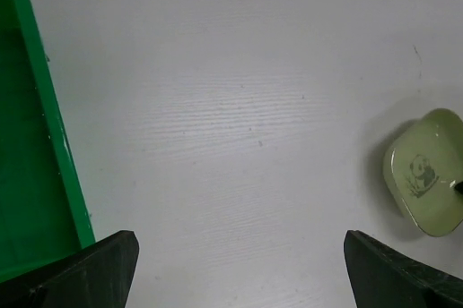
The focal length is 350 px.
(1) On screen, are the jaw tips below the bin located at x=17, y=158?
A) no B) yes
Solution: B) yes
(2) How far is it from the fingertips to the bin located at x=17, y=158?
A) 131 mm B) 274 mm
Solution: B) 274 mm
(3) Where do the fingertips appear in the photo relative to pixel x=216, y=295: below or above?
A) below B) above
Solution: B) above
